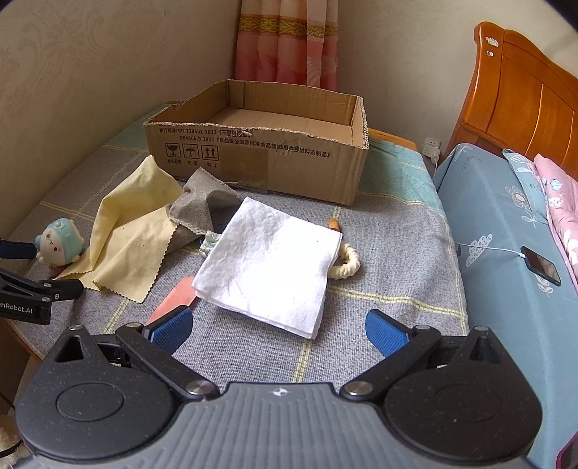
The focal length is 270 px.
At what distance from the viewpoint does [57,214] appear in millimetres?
264

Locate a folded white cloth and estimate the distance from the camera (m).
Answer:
(271, 263), 0.216 m

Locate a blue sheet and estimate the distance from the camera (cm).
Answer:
(505,234), 51.1 cm

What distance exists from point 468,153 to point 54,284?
1189 mm

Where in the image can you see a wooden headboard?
(523, 93)

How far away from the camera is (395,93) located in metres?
1.013

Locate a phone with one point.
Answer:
(540, 265)

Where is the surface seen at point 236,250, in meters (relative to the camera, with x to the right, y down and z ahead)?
(-0.035, 0.002, 0.214)

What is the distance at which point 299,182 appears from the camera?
28.4 centimetres

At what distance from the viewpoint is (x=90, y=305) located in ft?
0.629

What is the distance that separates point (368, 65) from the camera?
95.9 centimetres

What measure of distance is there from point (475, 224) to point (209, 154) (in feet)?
2.597

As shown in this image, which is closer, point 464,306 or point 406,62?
point 464,306

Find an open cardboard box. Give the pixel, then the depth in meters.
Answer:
(260, 151), 0.265 meters

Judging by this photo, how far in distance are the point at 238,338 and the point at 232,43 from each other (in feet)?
3.029

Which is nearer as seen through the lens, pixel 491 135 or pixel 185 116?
pixel 185 116

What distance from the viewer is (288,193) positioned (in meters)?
0.299

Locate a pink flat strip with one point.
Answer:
(173, 299)

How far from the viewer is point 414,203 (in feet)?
1.031

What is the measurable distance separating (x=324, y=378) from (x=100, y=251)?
0.232 metres

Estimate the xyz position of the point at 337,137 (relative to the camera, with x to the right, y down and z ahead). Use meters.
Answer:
(0.092, -0.177, 0.401)

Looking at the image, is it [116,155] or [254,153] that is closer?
[254,153]

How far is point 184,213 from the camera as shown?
233 mm
